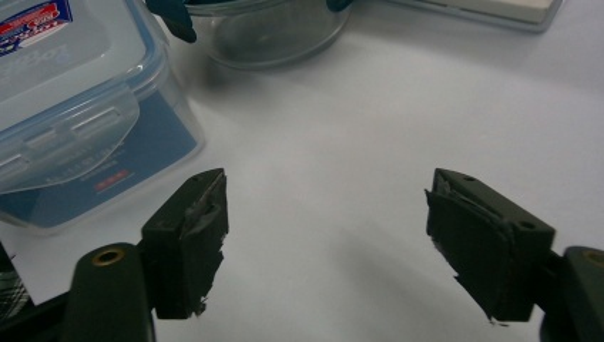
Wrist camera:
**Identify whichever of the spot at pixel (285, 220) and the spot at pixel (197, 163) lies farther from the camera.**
The spot at pixel (197, 163)

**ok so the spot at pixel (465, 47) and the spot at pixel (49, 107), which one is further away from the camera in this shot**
The spot at pixel (465, 47)

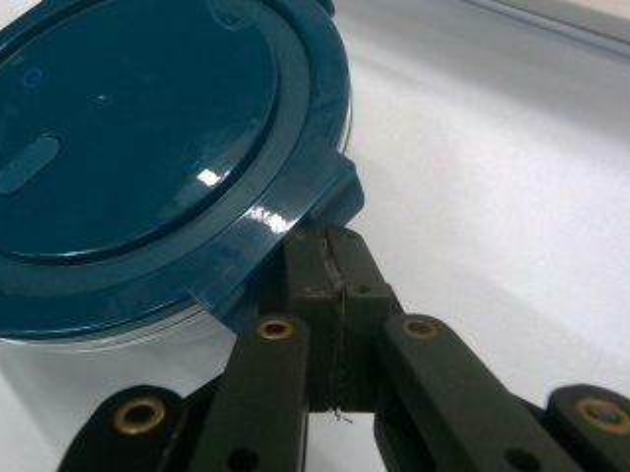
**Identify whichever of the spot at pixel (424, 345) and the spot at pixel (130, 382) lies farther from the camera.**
The spot at pixel (130, 382)

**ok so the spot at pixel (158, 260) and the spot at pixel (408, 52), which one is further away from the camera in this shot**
The spot at pixel (408, 52)

